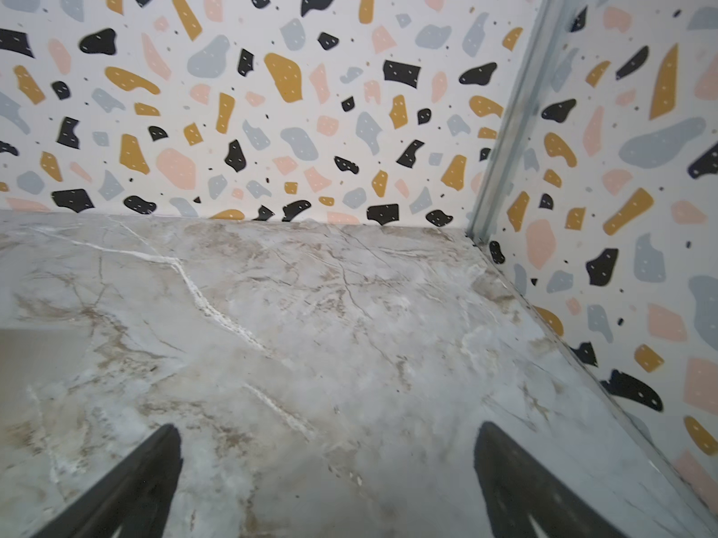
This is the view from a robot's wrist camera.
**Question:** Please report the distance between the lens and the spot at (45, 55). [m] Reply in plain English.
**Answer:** Maybe 0.341 m.

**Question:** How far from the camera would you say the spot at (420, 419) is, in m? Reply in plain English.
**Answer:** Depth: 0.233 m.

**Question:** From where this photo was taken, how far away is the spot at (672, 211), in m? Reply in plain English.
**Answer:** About 0.301 m.

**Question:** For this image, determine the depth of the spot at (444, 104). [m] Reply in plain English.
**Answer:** I'd say 0.450 m.

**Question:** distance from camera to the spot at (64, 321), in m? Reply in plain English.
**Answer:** I'd say 0.251 m.

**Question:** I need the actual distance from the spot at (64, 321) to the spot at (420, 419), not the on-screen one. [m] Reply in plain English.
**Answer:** 0.322 m

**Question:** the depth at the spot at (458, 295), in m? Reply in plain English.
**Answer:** Roughly 0.366 m from the viewpoint.

